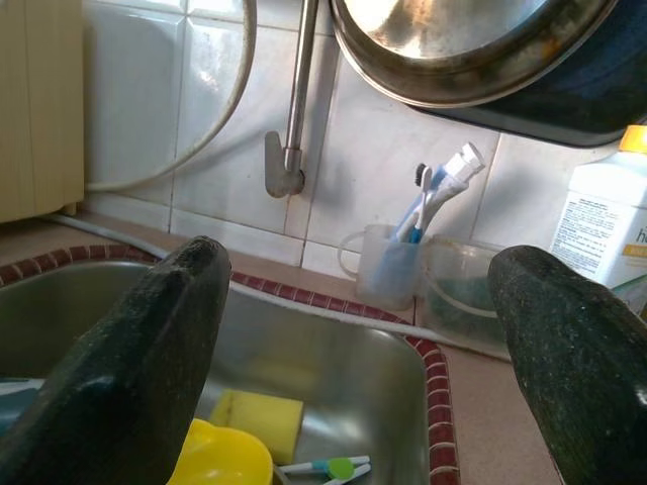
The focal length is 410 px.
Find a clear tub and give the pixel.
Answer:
(464, 297)

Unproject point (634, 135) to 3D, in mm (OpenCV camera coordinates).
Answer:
(274, -89, 358)

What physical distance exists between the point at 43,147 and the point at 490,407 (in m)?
0.52

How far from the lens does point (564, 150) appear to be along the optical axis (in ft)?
1.41

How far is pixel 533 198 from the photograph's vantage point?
1.468ft

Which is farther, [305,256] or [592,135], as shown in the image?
[305,256]

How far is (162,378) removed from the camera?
6.3cm

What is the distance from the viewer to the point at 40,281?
40.8 centimetres

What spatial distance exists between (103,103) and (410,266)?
44.3 centimetres

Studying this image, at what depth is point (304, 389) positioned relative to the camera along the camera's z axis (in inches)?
17.94

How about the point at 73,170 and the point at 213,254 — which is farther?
the point at 73,170

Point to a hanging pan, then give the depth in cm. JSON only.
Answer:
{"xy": [475, 45], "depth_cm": 35.0}

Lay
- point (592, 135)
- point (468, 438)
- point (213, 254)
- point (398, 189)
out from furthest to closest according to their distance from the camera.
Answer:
point (398, 189)
point (592, 135)
point (468, 438)
point (213, 254)

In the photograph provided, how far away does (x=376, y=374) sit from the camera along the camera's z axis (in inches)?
16.48

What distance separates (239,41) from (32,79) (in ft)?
0.73

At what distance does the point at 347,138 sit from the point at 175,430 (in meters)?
0.44

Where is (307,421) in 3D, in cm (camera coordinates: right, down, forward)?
(-1.7, 20.6, 45.4)

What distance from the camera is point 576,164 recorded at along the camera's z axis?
43.2cm

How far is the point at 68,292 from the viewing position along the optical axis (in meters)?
0.43
